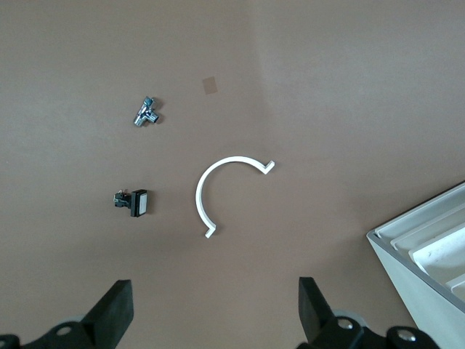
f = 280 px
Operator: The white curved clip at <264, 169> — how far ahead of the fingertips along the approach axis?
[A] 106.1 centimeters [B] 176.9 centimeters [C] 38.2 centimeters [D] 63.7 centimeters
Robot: [C] 38.2 centimeters
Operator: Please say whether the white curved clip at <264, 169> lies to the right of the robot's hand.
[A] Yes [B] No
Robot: [A] Yes
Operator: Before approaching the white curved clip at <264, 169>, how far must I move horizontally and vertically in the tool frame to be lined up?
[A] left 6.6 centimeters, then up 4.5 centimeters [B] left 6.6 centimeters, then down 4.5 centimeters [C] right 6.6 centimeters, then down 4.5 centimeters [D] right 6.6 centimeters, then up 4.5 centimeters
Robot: [D] right 6.6 centimeters, then up 4.5 centimeters
